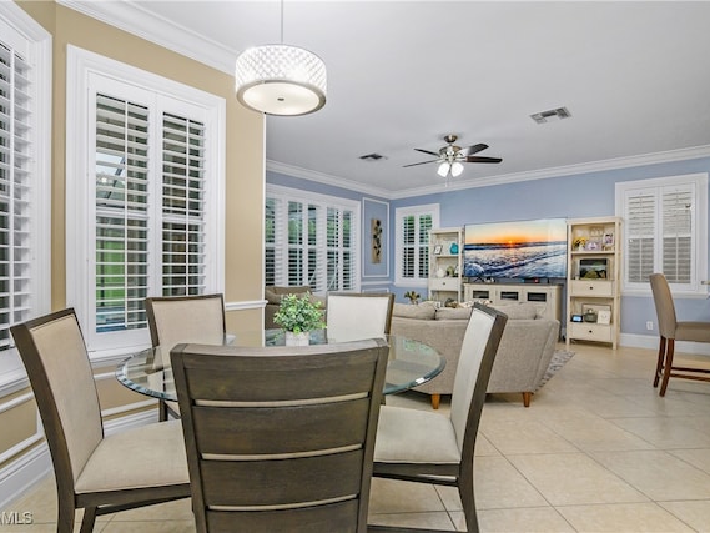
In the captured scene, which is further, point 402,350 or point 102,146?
point 102,146

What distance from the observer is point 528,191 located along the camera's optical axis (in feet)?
22.0

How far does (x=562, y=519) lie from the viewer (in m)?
1.87

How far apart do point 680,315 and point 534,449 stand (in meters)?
4.38

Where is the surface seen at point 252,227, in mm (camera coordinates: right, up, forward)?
(-822, 310, 3239)

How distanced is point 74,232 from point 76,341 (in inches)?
45.0

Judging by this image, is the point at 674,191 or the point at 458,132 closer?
the point at 458,132

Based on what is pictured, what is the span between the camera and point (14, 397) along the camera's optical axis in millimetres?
1986

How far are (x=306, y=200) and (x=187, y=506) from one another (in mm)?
5164

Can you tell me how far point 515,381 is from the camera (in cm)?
332

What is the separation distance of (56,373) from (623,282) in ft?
21.9

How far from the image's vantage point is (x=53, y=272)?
7.36ft

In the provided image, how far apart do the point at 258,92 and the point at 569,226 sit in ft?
18.3

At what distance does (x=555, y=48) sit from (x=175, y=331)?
316cm

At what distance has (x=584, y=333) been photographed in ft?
19.3

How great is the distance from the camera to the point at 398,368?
1.70 m

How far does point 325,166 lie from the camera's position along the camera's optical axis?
20.4 ft

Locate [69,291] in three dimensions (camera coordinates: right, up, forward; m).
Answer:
(-1.65, -0.14, 2.31)

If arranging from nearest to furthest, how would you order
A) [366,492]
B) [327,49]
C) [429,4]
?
[366,492]
[429,4]
[327,49]

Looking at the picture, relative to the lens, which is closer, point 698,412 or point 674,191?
point 698,412

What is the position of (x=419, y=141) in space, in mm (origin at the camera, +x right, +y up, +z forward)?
(788, 1523, 4981)

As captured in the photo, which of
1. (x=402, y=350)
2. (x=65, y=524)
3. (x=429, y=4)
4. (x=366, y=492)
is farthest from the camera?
(x=429, y=4)

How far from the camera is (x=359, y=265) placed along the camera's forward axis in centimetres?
760
